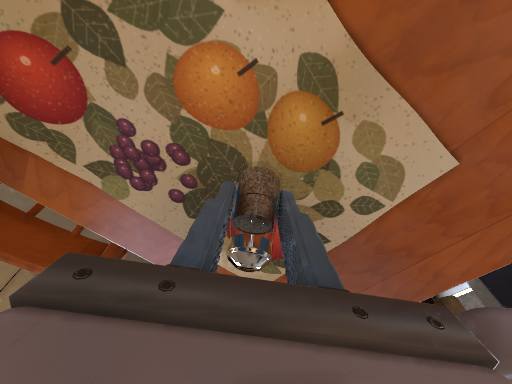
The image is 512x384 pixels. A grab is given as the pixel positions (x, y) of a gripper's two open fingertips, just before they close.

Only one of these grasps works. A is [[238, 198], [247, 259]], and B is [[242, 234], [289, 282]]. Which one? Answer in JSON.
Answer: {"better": "A", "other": "finger_hits_object"}

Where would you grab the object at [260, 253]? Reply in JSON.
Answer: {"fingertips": [[222, 207], [280, 255]]}

